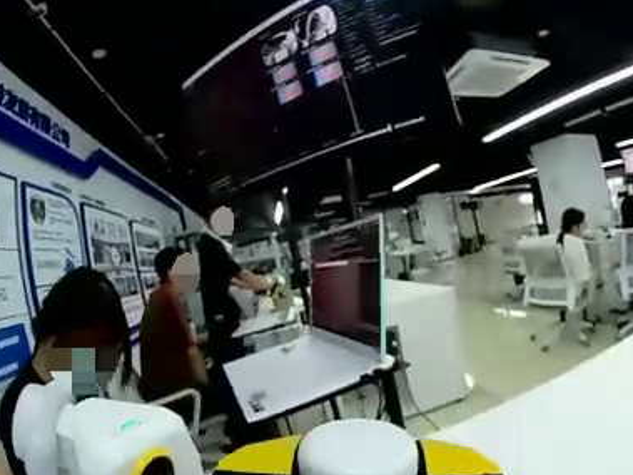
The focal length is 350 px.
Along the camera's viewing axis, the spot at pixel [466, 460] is 0.08 meters out.
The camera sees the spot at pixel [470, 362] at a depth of 2.55 meters.
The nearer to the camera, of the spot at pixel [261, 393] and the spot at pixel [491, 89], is the spot at pixel [261, 393].
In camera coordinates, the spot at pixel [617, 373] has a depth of 0.48 meters.
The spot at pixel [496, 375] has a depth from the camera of 2.16 meters.
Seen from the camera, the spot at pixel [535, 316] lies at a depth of 3.18 meters.
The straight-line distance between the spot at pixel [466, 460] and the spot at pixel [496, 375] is 2.60 meters.
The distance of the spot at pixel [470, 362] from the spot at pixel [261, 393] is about 2.53 meters.
